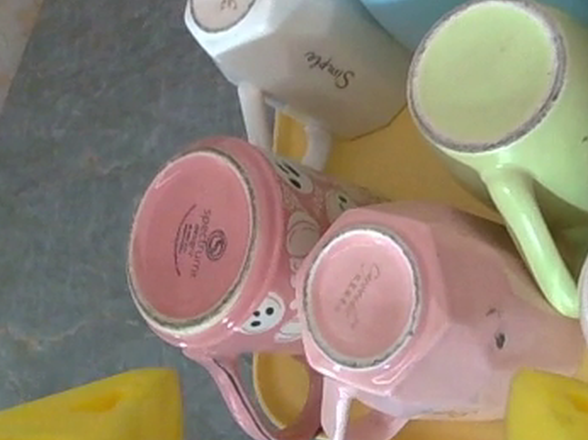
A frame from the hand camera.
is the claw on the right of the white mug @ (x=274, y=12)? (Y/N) Y
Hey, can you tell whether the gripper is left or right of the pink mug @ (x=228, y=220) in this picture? right
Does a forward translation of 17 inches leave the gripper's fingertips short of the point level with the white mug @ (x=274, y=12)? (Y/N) N
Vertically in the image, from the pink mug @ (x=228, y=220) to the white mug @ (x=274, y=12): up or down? up
